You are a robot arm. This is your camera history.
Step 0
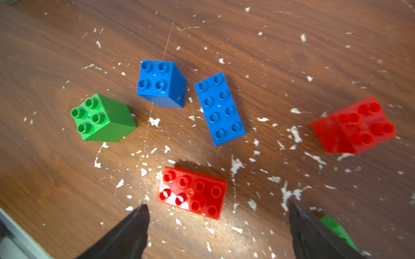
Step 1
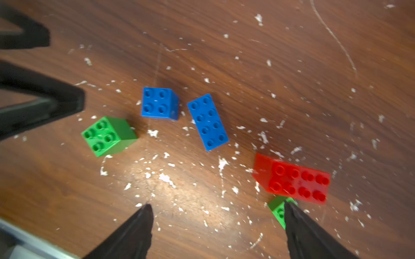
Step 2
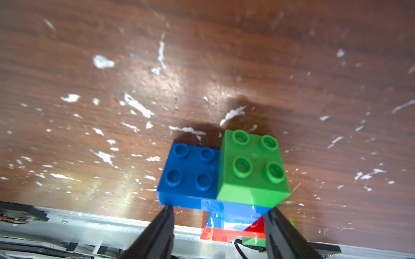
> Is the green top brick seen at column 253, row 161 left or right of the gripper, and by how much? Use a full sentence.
In the left-right direction, the green top brick seen at column 253, row 161 is displaced from the claw by 0.020 meters to the right.
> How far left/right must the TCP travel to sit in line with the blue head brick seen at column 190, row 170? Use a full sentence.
With respect to the gripper tips, the lateral displacement of the blue head brick seen at column 190, row 170 is 0.015 meters to the left.
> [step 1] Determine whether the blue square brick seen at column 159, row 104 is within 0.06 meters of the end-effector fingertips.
no
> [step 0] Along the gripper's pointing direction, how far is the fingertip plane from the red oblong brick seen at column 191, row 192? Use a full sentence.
The fingertips would come level with the red oblong brick seen at column 191, row 192 after a forward move of 0.037 meters.
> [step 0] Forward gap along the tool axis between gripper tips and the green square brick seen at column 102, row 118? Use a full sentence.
The along-axis distance from the fingertips to the green square brick seen at column 102, row 118 works out to 0.063 meters.
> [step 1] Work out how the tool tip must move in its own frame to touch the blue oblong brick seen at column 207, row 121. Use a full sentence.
In the end effector's own frame, reaching the blue oblong brick seen at column 207, row 121 takes a move of 0.009 meters to the left, 0.013 meters up and 0.110 meters forward.
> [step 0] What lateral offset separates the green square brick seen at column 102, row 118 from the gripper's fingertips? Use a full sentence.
In the left-right direction, the green square brick seen at column 102, row 118 is displaced from the claw by 0.106 meters to the left.
